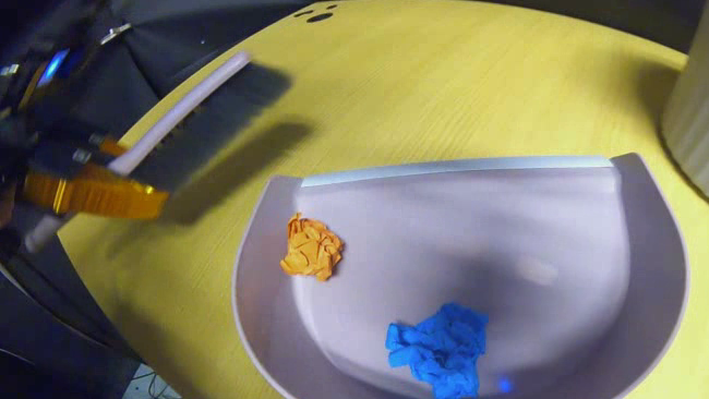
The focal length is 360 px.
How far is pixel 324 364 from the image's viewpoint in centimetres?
14.1

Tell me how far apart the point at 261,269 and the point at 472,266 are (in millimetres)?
102

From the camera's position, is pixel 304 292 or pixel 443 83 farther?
pixel 443 83

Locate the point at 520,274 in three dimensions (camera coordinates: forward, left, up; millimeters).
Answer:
(139, -73, -37)

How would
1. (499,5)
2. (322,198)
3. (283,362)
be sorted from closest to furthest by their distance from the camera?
(283,362), (322,198), (499,5)

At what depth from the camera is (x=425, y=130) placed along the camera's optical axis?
26.4cm

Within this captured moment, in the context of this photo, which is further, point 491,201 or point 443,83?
point 443,83

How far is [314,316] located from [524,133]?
20.1cm

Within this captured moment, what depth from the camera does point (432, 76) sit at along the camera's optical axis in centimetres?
30.0

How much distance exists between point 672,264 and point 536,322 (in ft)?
0.214

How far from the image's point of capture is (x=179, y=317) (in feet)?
0.737

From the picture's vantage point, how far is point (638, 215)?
0.120 metres

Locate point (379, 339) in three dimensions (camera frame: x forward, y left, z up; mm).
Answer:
(146, -9, -71)

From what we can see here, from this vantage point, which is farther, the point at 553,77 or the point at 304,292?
the point at 553,77

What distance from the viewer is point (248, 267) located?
0.529 ft

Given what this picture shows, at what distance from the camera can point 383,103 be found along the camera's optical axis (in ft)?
0.976

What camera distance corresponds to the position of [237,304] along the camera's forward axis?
0.143 metres

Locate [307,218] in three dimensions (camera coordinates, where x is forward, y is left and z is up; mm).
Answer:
(191, 26, -11)

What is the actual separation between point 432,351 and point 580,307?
0.227ft

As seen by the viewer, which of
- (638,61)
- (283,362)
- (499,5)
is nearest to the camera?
(283,362)

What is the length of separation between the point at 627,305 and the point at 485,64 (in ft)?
0.902

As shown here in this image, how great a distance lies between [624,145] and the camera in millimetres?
201

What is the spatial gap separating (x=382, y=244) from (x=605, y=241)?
0.356 ft
